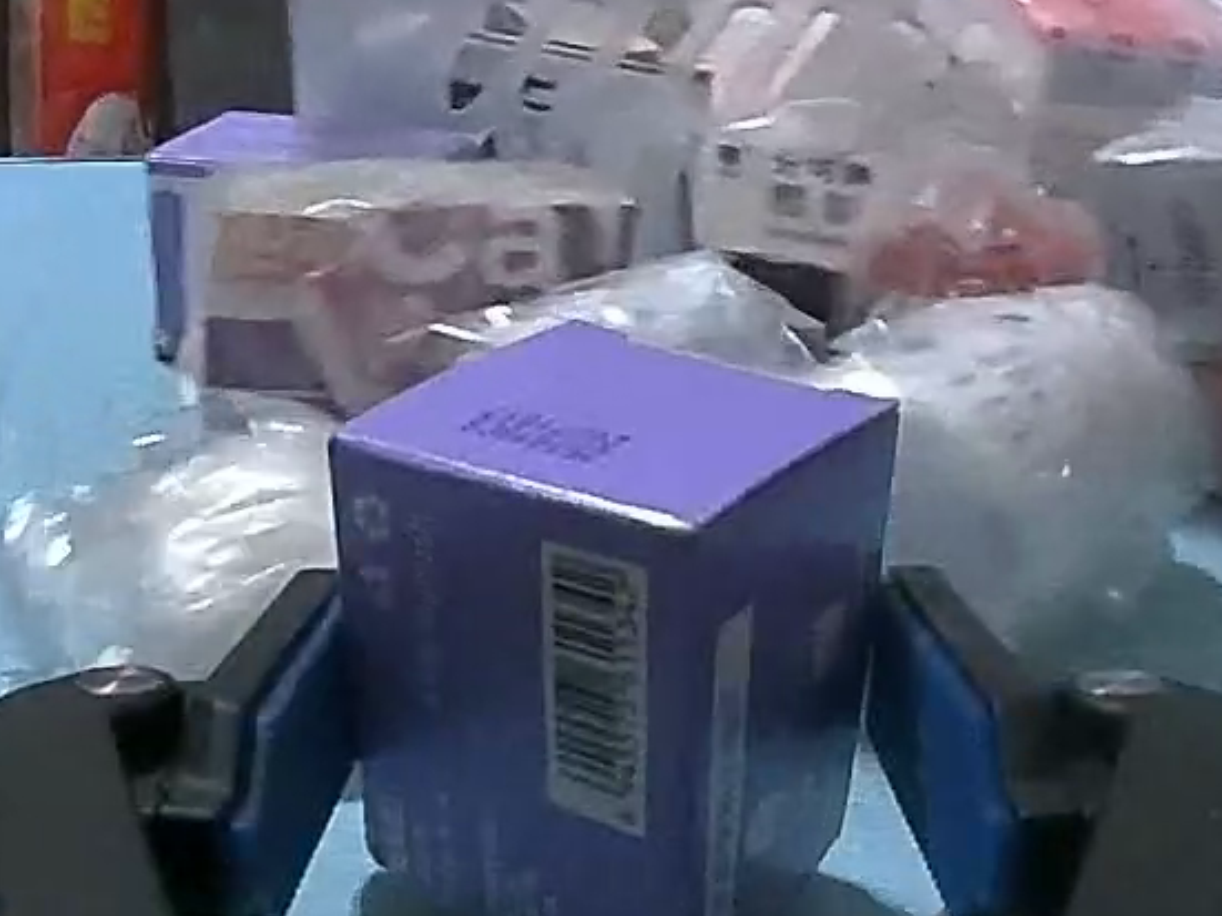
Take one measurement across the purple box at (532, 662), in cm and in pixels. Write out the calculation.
Real size ≈ 4.5 cm
Edges: (345, 635), (857, 709)
Size in the image = √((857 − 345)² + (709 − 635)²) = 517 px
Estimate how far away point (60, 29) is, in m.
2.474
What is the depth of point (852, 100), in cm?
33.0
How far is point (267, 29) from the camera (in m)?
2.735
